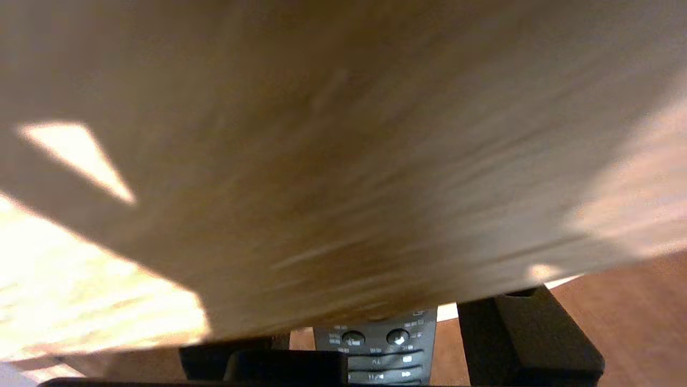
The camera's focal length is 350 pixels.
(1) Depth-wise, pixel 619,371 or pixel 443,352: which comes first?
[A] pixel 619,371 [B] pixel 443,352
Solution: A
(2) Taking 26 centimetres as the threshold, is pixel 622,301 beyond it from the camera?
[A] No [B] Yes
Solution: A
(3) Looking at this photo, what's the depth of pixel 653,308?
[A] 15.4 centimetres [B] 30.4 centimetres [C] 118.5 centimetres [D] 60.0 centimetres
Solution: A
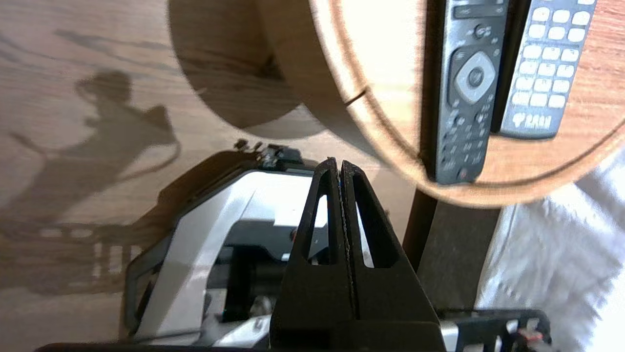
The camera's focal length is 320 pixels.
(4) Taking 40 centimetres as the threshold, is pixel 281,105 beyond it from the camera?
[A] No [B] Yes
Solution: B
(5) Looking at this photo, what's the depth of pixel 268,247?
[A] 110.1 centimetres [B] 339.3 centimetres [C] 62.7 centimetres [D] 193.2 centimetres
Solution: C
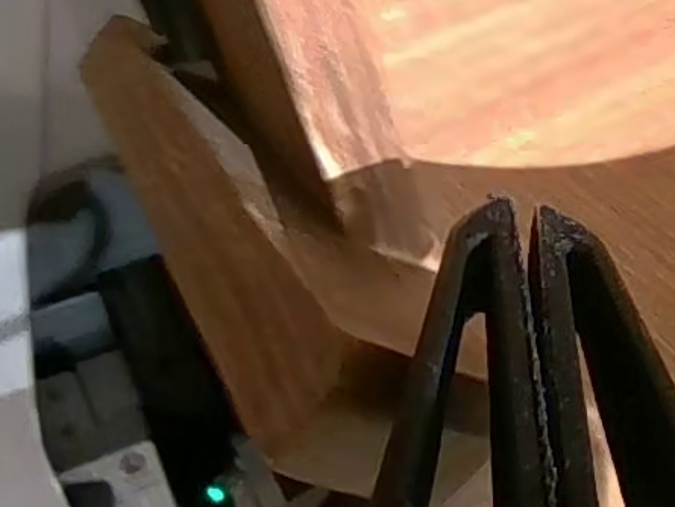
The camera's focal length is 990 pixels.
(6) Taking 90 centimetres as the threshold, is pixel 61,175 beyond it from the camera?
[A] No [B] Yes
Solution: A
(7) Looking at this photo, what's the depth of pixel 254,283?
[A] 14.7 centimetres [B] 9.9 centimetres
Solution: A
